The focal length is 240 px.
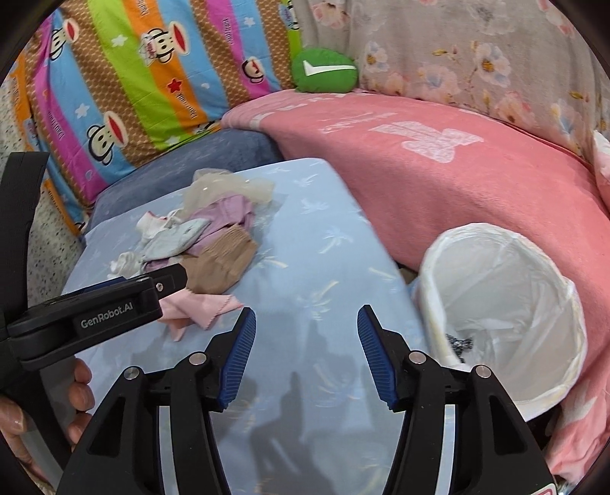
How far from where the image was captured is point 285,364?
0.20 m

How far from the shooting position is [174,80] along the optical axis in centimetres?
65.7

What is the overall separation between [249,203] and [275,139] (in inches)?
20.74

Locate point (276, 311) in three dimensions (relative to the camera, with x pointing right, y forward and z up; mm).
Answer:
(-31, 236, -57)

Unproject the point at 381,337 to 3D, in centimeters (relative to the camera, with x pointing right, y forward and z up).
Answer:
(3.0, 8.9, -3.3)

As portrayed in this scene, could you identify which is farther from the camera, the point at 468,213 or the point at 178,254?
the point at 468,213

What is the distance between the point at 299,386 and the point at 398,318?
111mm

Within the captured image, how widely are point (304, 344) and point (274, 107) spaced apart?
94.3 cm

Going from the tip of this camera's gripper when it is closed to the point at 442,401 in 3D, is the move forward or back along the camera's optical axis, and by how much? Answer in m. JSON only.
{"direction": "back", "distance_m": 0.077}

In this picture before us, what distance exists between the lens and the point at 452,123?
505 mm

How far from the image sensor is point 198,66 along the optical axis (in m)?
0.68

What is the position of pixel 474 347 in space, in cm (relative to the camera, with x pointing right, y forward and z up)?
(33.1, 35.3, -18.0)

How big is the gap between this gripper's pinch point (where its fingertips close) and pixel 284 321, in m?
0.10

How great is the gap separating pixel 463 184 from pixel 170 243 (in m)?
0.43

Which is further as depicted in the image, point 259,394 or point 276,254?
point 276,254

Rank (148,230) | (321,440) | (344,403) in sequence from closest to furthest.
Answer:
(321,440) → (344,403) → (148,230)

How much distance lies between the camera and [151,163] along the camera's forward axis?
0.80 m

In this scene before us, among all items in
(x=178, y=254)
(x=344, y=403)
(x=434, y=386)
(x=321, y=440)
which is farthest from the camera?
(x=178, y=254)

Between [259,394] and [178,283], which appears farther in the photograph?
[259,394]

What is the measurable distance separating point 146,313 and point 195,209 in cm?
25.5

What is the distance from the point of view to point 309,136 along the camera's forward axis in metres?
0.55

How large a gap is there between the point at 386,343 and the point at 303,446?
0.434 feet

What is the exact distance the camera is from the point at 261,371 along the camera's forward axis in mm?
193

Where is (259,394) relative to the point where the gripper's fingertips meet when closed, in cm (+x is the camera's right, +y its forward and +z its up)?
(-4.2, 4.8, -8.3)

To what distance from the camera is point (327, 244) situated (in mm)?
297

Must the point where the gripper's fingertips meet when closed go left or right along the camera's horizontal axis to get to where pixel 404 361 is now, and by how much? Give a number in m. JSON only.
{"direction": "right", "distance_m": 0.034}

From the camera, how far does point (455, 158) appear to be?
35.1cm
